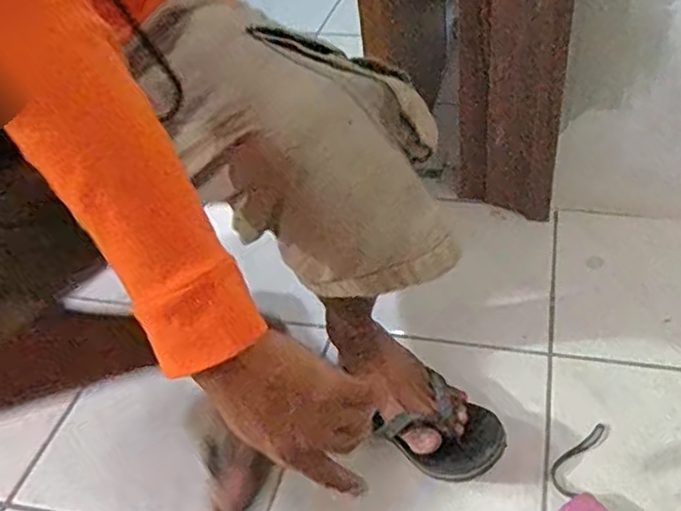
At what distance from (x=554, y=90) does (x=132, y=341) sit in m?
0.65

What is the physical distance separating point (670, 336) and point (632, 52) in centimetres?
39.4

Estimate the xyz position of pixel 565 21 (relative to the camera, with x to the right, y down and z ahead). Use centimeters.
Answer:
(29.4, -30.7, 80.1)

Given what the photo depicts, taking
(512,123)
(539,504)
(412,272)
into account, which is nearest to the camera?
(412,272)

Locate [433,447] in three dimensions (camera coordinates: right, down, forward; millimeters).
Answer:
(106, 214, 726)

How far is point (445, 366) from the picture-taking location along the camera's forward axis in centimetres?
83.9

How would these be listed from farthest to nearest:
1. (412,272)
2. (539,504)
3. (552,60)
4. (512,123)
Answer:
(512,123) → (552,60) → (539,504) → (412,272)

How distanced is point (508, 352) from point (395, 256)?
405 millimetres

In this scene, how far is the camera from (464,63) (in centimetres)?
92.9

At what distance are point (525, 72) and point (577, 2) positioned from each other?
0.14 m

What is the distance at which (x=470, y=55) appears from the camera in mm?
916

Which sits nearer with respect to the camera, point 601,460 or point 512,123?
point 601,460

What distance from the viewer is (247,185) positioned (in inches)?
20.70

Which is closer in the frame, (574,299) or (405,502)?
(405,502)

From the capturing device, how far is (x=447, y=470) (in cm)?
71.3

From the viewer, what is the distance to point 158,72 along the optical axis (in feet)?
2.14

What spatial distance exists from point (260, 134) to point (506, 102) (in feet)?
1.92

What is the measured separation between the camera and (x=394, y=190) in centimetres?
47.7

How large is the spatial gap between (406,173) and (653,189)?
666 mm

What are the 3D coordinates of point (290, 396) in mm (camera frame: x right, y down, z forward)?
(-33, 97, 462)

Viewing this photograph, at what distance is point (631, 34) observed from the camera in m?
0.81

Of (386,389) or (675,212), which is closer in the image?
(386,389)

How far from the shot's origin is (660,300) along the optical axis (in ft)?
2.91
